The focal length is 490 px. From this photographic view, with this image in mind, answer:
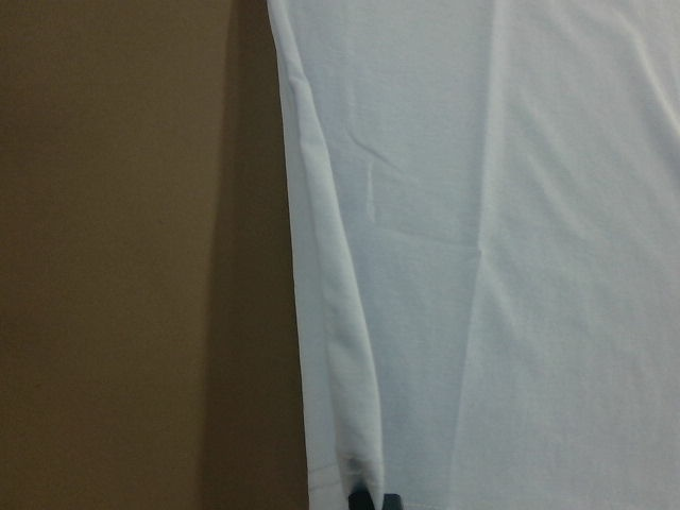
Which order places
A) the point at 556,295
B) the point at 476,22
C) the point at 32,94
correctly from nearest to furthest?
the point at 32,94 → the point at 556,295 → the point at 476,22

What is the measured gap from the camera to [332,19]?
25.1cm

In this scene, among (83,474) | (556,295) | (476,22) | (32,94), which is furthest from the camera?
(476,22)

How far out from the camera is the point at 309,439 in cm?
18.2

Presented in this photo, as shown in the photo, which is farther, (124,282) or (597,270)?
(597,270)

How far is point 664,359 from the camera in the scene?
26.8 centimetres

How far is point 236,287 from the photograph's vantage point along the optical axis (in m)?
0.208

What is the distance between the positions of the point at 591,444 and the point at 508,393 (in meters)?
0.052

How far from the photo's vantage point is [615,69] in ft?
1.005

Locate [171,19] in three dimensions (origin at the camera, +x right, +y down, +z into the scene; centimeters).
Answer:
(-7.7, -10.9, 22.5)

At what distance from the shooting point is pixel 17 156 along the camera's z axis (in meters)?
0.194

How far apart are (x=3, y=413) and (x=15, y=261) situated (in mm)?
55

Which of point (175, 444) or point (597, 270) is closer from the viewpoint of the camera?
point (175, 444)

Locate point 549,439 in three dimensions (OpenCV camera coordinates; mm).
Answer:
(100, 87, 235)

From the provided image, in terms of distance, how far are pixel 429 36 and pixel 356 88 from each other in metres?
0.058

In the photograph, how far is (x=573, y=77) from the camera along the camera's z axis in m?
0.294

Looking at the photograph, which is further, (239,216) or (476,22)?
(476,22)

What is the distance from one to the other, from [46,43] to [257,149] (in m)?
0.097

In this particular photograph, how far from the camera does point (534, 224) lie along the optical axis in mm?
261

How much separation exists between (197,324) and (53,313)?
0.052m

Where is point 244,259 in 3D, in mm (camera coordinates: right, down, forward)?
(-41, 1, 211)

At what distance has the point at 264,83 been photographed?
0.762ft

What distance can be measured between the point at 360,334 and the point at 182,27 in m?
0.161
